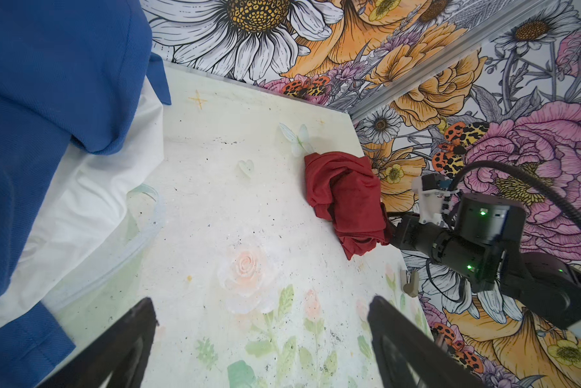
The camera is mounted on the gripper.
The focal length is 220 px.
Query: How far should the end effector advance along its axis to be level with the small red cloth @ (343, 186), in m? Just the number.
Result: 0.351
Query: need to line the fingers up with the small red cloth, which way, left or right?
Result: right
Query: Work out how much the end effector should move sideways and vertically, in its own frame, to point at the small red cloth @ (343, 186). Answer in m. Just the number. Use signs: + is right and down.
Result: 0.174, 0.120
